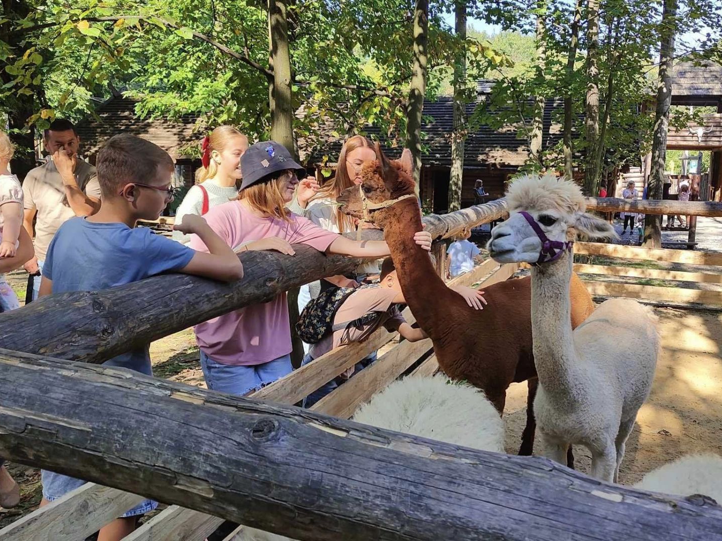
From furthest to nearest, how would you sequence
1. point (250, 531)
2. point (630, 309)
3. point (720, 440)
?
point (720, 440)
point (630, 309)
point (250, 531)

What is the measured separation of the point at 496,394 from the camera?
306cm

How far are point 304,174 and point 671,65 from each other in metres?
10.2

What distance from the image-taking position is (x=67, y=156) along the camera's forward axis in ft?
14.4

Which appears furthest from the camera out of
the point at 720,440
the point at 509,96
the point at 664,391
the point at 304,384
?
the point at 509,96

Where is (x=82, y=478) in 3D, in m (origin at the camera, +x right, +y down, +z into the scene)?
(-0.58, 0.44, 1.25)

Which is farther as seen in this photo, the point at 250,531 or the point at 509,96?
the point at 509,96

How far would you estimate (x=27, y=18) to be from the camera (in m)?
4.99

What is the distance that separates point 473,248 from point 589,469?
534cm

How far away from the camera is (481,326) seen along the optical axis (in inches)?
121

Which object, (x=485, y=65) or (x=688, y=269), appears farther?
(x=688, y=269)

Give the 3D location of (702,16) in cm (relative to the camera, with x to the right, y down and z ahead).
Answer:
(564, -420, 904)

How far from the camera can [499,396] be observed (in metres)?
3.08

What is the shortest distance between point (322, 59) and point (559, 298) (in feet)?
15.8

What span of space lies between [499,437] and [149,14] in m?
3.87

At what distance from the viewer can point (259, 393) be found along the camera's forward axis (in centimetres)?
251

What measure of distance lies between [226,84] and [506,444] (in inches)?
179

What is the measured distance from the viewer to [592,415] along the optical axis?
2.58 metres

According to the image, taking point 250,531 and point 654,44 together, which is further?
point 654,44

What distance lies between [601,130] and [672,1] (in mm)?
2640

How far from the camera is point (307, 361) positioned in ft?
12.6

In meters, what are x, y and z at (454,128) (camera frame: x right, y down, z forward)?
(2.35, -3.58, 14.23)

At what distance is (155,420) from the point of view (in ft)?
3.75
